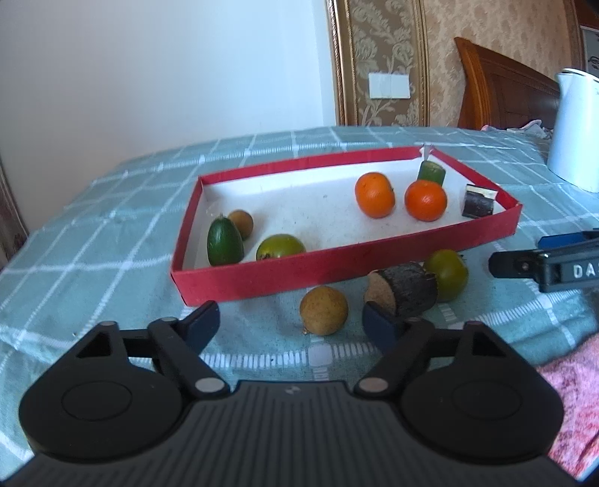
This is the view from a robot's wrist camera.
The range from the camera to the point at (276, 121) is 86.4 centimeters.
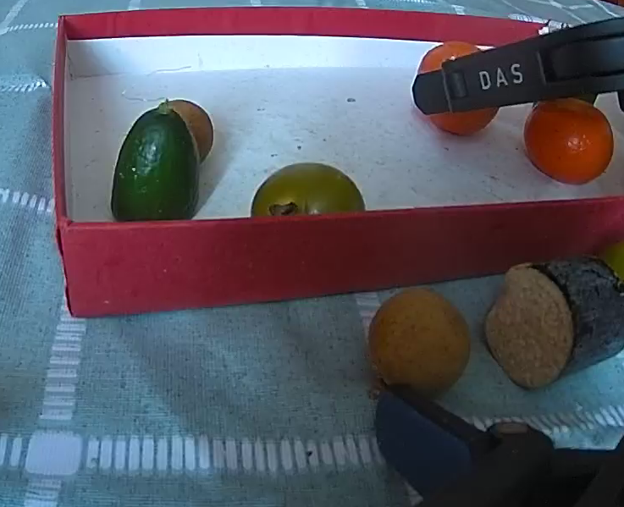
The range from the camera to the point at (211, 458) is 14.5 centimeters.
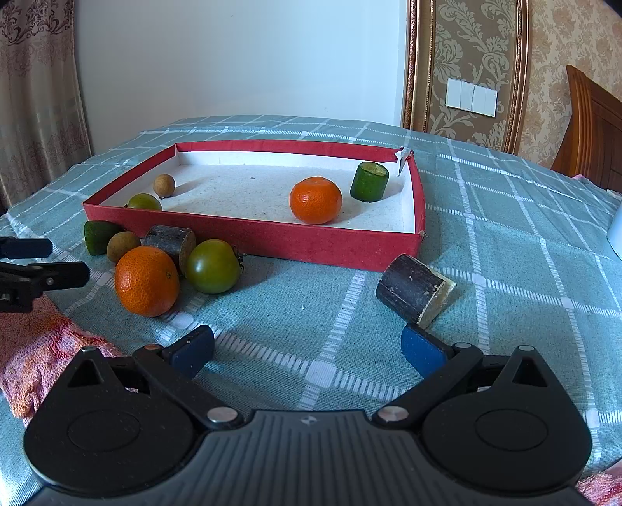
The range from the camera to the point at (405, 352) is 13.5 centimeters.
